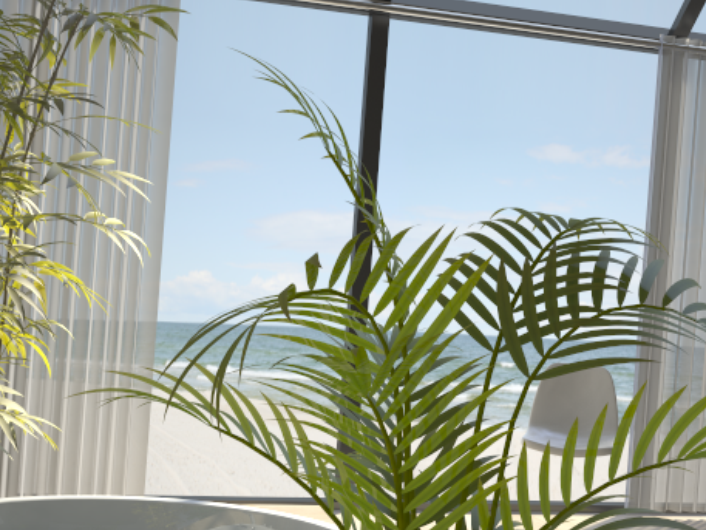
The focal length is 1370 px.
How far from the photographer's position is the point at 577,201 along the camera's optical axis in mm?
16216

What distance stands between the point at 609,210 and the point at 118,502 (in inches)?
479

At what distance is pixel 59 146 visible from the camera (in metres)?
5.17

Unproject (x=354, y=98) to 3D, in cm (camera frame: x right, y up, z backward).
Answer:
(2, 196, -1607)

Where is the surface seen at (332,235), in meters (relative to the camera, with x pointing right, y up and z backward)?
(-0.23, 0.35, -16.07)

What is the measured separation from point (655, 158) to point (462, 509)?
436 centimetres

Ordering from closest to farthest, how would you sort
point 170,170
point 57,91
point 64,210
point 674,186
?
point 57,91 → point 64,210 → point 674,186 → point 170,170

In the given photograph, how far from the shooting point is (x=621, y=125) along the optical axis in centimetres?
1620

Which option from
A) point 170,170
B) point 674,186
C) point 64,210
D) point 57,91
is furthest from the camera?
point 170,170

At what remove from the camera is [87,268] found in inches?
206

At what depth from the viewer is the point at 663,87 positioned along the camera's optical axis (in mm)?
5872

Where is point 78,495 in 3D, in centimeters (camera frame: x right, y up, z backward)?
(-95, -80, -478)

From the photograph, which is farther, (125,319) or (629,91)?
(629,91)

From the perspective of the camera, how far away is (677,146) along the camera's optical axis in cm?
589

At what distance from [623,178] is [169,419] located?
6034mm

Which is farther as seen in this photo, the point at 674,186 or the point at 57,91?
the point at 674,186

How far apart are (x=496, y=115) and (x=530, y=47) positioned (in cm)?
91

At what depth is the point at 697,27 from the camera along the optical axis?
1614 cm

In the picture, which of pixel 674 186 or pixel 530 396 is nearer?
pixel 674 186

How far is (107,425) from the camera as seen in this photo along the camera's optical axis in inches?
207

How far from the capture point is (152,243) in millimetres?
5307

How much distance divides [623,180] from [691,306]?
14.5 metres

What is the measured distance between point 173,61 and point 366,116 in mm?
841
